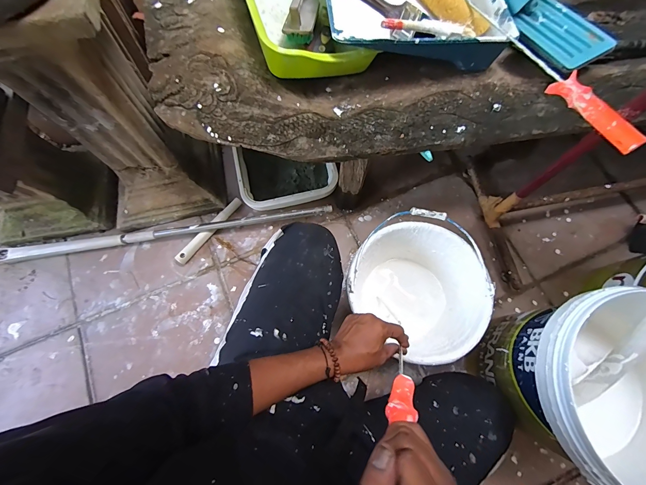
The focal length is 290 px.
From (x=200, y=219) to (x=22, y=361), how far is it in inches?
23.48

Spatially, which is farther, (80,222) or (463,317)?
(80,222)

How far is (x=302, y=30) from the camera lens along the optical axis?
54.9cm

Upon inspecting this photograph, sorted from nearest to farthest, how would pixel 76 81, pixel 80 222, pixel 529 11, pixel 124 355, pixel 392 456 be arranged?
pixel 392 456
pixel 76 81
pixel 529 11
pixel 124 355
pixel 80 222

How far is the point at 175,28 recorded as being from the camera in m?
0.531

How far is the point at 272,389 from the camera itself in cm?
40.6

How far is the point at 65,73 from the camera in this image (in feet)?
1.531

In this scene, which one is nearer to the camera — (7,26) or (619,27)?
(7,26)

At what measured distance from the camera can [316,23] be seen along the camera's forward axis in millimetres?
557

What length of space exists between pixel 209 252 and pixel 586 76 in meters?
0.984

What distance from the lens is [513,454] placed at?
685mm

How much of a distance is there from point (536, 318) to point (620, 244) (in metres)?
0.515

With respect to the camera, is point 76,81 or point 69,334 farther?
point 69,334

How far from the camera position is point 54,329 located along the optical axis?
2.659ft

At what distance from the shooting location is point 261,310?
507 millimetres

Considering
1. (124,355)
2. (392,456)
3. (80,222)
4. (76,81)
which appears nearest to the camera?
(392,456)

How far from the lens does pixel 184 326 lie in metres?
0.802

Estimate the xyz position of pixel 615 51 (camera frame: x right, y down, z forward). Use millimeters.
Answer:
(622, -405, 620)

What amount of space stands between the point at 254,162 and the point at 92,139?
0.398m

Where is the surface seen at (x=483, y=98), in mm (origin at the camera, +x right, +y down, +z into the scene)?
(331, -297, 603)

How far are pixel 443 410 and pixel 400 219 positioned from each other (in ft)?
1.224

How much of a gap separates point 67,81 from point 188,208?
419 millimetres

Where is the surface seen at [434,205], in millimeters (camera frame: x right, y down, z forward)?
(339, -112, 885)
